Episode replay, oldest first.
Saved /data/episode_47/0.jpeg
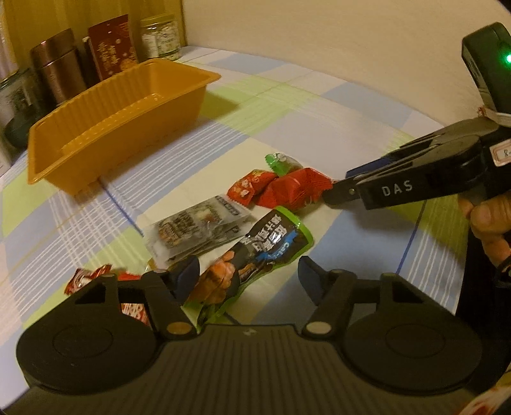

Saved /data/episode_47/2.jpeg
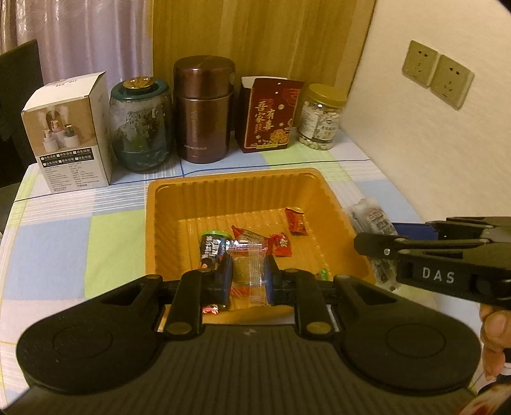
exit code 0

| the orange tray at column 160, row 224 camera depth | 11.7 in |
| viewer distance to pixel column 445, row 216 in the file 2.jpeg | 14.7 in |
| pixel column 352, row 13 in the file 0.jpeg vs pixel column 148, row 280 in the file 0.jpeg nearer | pixel column 148, row 280 in the file 0.jpeg |
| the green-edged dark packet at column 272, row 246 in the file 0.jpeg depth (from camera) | 6.8 in |
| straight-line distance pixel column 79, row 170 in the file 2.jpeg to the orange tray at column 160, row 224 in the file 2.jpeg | 7.9 in |
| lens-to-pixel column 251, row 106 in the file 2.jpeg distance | 16.5 in |
